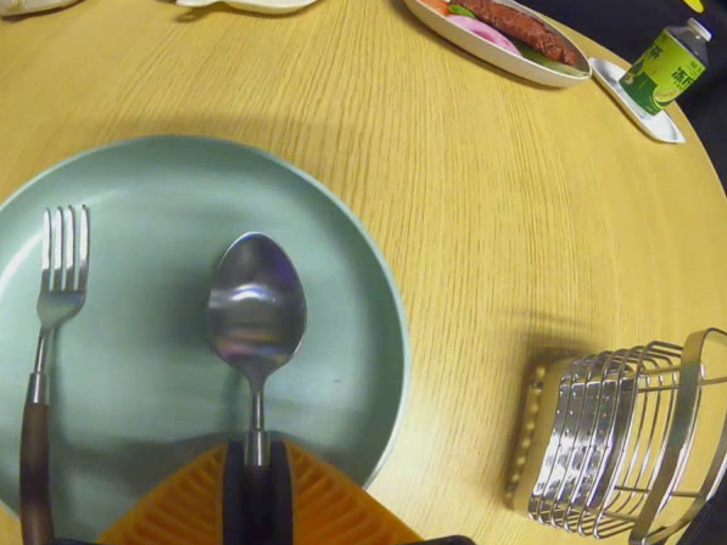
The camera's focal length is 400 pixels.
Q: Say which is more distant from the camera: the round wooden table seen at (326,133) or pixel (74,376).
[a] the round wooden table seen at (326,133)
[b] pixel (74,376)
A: a
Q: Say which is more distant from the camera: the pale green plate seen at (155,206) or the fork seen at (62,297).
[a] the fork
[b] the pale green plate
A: b
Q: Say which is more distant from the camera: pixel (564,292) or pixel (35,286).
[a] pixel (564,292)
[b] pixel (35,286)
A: a
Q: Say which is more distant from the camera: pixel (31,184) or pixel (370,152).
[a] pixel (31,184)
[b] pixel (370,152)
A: b
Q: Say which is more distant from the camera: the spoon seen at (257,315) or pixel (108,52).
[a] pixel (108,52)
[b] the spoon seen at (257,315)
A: a
